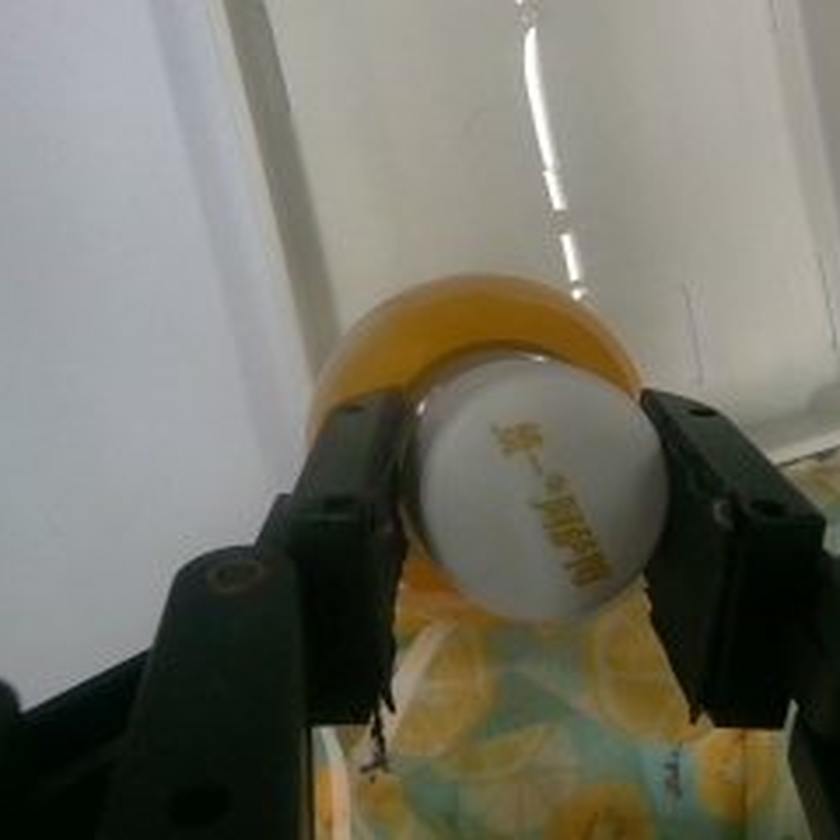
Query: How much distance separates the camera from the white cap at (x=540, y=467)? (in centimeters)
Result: 9.0
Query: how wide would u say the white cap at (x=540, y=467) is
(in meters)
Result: 0.030
